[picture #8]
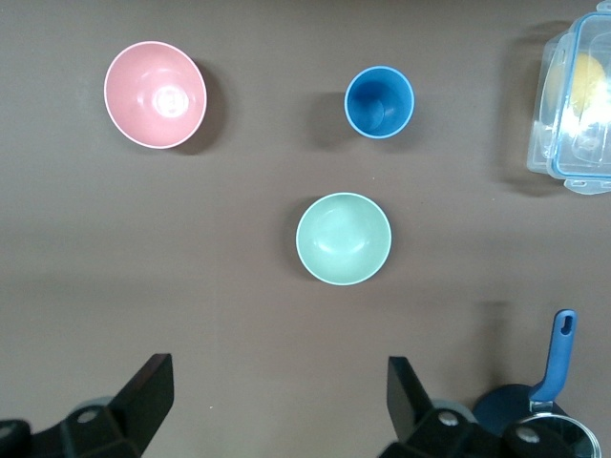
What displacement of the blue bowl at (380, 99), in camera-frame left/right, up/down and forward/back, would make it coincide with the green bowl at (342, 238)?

Left by 4.9 cm; down by 19.7 cm; forward by 5.3 cm.

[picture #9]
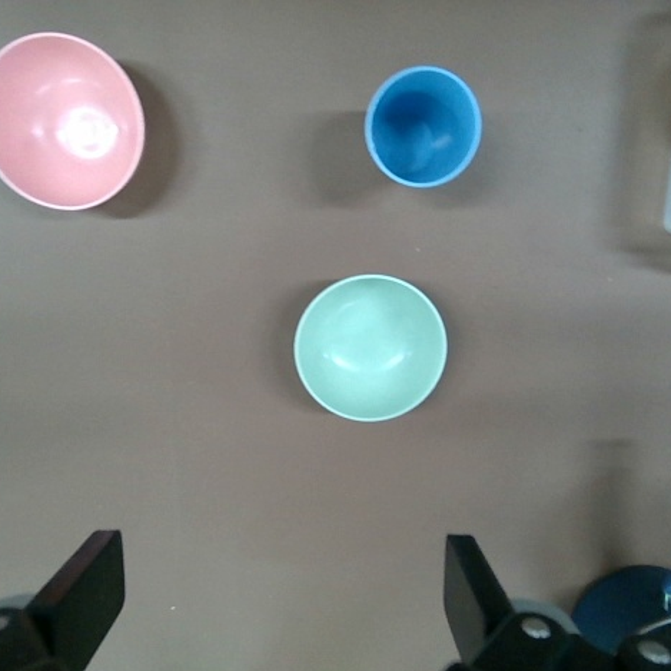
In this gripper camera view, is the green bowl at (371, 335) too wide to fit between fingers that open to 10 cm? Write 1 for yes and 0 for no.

1

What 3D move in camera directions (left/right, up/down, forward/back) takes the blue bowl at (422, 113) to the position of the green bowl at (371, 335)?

Left by 3.9 cm; down by 18.8 cm; forward by 6.9 cm.

